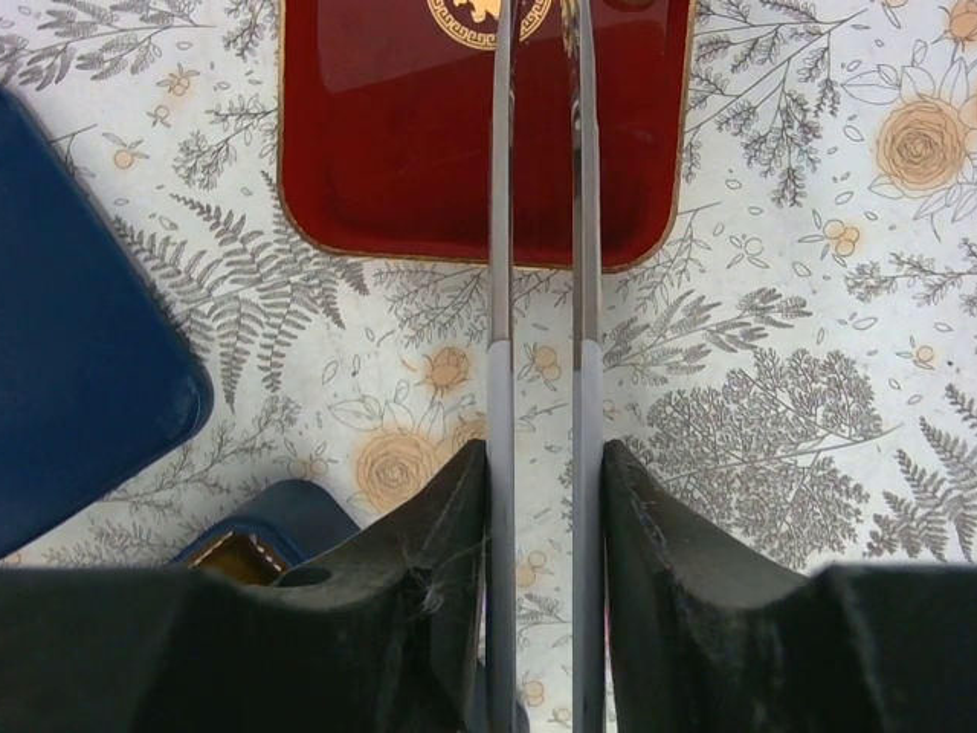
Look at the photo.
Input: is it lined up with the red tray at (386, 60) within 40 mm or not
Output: No
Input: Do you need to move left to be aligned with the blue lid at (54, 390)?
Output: Yes
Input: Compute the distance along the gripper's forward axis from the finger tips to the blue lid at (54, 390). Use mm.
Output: Roughly 110 mm
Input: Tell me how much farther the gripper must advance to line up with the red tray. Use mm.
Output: Roughly 206 mm
